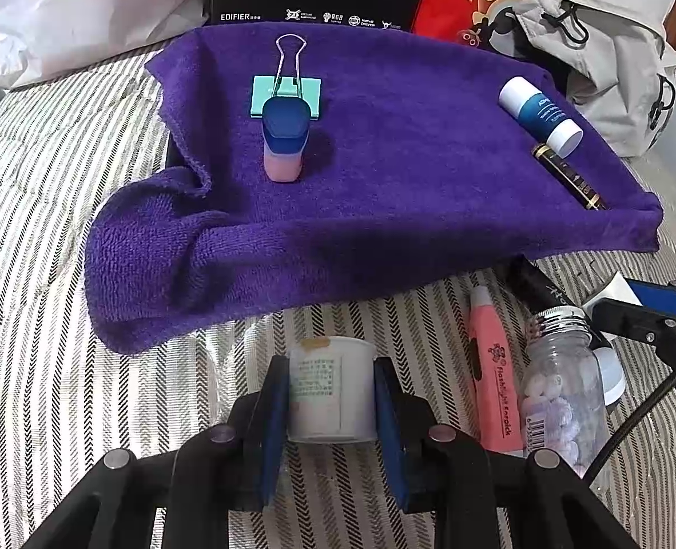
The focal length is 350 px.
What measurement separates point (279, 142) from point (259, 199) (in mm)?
30

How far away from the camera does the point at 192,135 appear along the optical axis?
0.445ft

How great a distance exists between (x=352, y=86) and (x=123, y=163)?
16.6 cm

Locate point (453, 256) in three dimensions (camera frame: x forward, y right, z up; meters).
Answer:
(0.143, 0.049, 0.008)

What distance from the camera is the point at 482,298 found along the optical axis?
5.89 inches

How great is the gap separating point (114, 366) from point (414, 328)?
125mm

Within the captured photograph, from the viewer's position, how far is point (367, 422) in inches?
3.95

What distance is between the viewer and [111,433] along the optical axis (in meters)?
0.100

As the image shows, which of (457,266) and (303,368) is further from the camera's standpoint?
(457,266)

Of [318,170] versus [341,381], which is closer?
[341,381]

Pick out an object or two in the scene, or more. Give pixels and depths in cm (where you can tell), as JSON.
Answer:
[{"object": "blue lid", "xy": [286, 144], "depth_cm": 14.4}, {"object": "printed label", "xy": [330, 390], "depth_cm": 9.9}, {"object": "striped bed cover", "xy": [50, 224], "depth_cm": 14.0}, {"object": "grey cloth backpack", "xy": [605, 64]}, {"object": "big fuzzy purple towel", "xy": [393, 178], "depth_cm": 18.5}, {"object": "pink pen-shaped stick", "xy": [493, 378], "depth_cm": 12.7}]

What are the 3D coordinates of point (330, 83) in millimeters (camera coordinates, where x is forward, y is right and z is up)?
(230, -5, 140)

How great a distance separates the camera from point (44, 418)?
3.70 inches

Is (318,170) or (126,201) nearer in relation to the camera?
(126,201)

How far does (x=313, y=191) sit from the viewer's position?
0.168 metres

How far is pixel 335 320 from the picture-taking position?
0.142 m

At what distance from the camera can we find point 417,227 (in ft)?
0.411

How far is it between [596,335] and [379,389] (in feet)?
0.423
